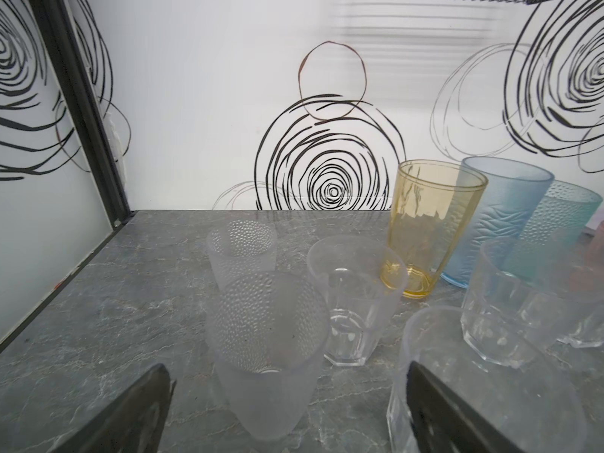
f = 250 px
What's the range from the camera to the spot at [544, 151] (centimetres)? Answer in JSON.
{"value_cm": 54.5}
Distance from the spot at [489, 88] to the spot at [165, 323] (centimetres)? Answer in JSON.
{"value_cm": 63.1}
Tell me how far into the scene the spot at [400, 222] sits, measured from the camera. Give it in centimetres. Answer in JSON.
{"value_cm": 28.7}
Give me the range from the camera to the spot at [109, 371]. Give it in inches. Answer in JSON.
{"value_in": 8.6}
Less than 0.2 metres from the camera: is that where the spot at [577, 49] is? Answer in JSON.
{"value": false}
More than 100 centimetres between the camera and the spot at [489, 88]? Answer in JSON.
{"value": false}
